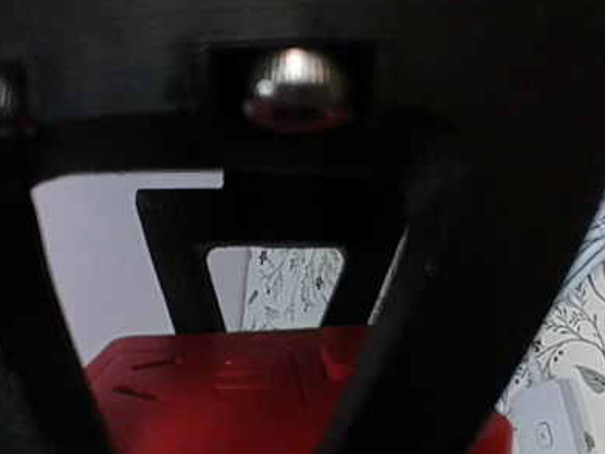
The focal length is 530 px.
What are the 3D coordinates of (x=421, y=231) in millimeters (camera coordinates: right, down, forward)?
(9, 0, 40)

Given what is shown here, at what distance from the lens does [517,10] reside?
1.28 inches

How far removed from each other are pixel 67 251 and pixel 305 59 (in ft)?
2.064

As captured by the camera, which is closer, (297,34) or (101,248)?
(297,34)

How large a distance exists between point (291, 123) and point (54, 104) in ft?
0.054

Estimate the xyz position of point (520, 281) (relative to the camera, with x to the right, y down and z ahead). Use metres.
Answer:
(0.016, 0.004, 0.037)

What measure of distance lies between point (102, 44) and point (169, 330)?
0.671 m

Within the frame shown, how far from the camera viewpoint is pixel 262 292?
702mm

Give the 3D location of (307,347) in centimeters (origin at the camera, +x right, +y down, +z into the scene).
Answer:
(0.1, 2.0, 8.7)

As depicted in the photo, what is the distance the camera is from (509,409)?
1.274 feet

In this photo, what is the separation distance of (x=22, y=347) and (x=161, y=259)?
8.7 centimetres

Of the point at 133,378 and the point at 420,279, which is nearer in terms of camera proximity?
the point at 420,279

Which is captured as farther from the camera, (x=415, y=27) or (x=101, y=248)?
(x=101, y=248)

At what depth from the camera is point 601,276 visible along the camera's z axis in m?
0.352

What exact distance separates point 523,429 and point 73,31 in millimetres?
402

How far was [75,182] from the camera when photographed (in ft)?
1.975

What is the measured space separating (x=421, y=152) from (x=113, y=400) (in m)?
0.052

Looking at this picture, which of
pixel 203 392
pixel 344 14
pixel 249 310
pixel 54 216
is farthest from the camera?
pixel 249 310

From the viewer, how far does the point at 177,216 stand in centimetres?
12.5

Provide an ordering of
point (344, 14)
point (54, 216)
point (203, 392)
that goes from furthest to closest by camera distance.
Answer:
point (54, 216)
point (203, 392)
point (344, 14)

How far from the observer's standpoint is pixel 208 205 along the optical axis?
0.126 metres

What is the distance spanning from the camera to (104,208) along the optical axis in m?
0.624

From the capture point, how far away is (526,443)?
0.346 metres
